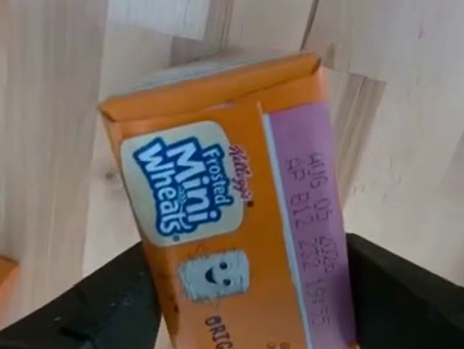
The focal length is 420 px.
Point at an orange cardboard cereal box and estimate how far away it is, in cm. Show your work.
Position in the image: (220, 130)
Endpoints: (143, 244), (337, 198)
Span in pixels = sqrt((337 - 143)**2 + (244 - 198)**2) = 199 px
Physical span ~ 4.1 cm
Depth = focal length * physical span / span in pixels = 420 * 4.1 / 199 = 8.7 cm
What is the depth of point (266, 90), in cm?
7.9
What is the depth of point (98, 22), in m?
0.187
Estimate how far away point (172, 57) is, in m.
0.192
